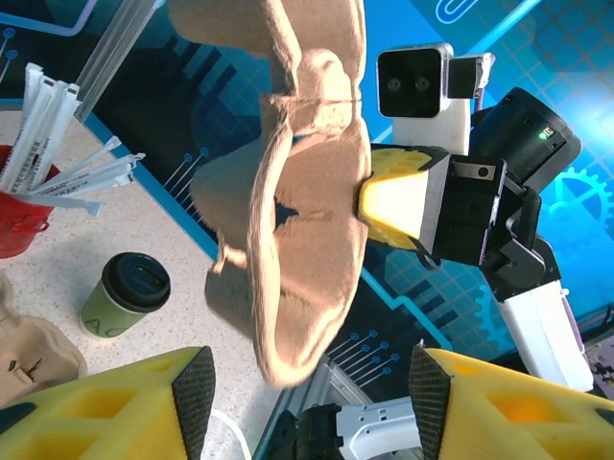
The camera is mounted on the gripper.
how far away is the surface at (239, 27) from the camera in this shot
Measure in inches. Just the number.
4.1
What's the depth to the carrier at pixel (307, 192) (inches)? Just the number.
7.2
Tell me whether the surface at (165, 130) is closer to the camera than the surface at (583, 20).
No
i need the depth for the surface at (158, 135)
Measure in inches. Just the number.
31.7
Would you say the surface at (139, 267) sits under 30 inches away from the camera?
Yes
Quick one: the surface at (72, 212) or the surface at (480, 350), which is farther out from the camera?
surface at (480, 350)
How far is the surface at (72, 212) located from the carrier at pixel (307, 192) (inches)? Just the number.
22.7
Now find how far the surface at (239, 27) is from the surface at (139, 267). Measure in inches. Just the number.
17.5
